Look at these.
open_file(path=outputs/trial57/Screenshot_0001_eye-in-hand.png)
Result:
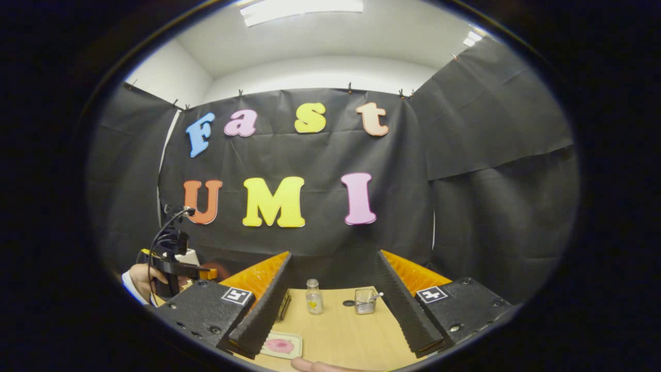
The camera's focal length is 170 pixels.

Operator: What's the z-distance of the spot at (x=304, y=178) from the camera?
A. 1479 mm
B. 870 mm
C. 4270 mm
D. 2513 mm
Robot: B. 870 mm
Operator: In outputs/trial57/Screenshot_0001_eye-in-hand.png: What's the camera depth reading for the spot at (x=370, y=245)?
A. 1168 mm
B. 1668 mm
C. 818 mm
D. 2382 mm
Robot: C. 818 mm
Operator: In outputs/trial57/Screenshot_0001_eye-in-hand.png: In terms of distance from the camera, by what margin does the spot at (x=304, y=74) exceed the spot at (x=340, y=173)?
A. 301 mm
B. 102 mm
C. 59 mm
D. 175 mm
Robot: D. 175 mm
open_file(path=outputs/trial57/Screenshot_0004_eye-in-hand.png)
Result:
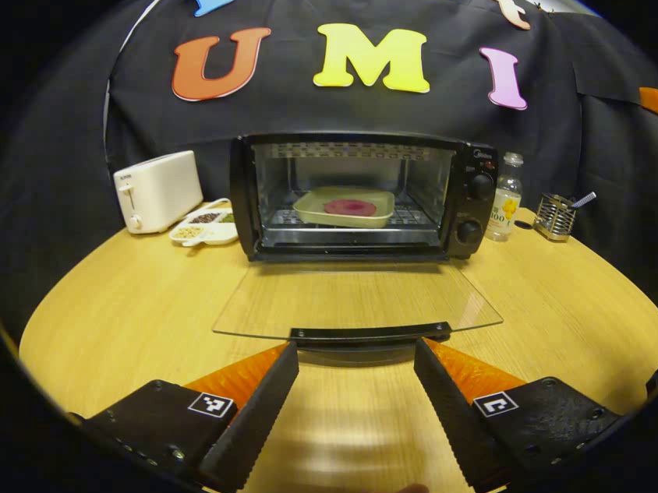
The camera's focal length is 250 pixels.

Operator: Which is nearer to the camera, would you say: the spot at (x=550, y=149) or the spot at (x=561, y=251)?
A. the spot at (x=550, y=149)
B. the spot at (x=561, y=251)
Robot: B. the spot at (x=561, y=251)
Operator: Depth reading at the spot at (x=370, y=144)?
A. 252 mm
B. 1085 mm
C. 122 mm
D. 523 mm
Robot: A. 252 mm
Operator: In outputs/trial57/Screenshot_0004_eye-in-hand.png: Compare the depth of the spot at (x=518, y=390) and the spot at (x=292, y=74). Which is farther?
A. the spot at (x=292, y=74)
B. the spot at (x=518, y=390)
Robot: A. the spot at (x=292, y=74)
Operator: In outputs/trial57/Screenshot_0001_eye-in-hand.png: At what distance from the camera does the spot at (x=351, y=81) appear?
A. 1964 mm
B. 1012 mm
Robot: B. 1012 mm
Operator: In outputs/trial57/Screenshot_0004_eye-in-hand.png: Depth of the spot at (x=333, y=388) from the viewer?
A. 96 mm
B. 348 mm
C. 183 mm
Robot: C. 183 mm
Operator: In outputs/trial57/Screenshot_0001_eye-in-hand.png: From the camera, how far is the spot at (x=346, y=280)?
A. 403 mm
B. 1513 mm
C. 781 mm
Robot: C. 781 mm
